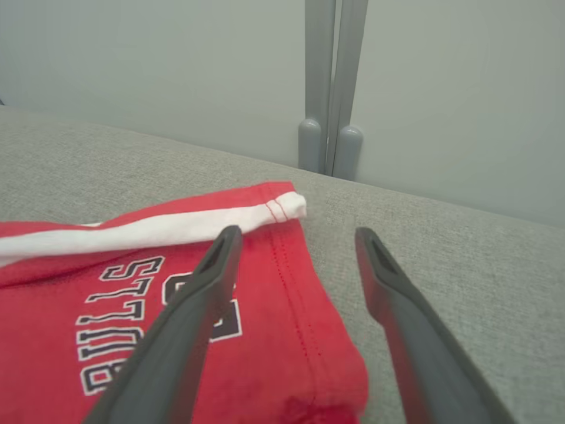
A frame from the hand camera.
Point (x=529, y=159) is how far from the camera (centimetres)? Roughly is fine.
approximately 39 cm

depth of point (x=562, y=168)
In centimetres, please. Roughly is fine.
approximately 38 cm

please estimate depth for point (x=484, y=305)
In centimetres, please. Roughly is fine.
approximately 15 cm

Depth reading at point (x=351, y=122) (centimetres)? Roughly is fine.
approximately 45 cm

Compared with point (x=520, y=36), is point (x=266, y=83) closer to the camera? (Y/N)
N

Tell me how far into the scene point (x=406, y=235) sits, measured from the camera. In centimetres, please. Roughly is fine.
approximately 19 cm

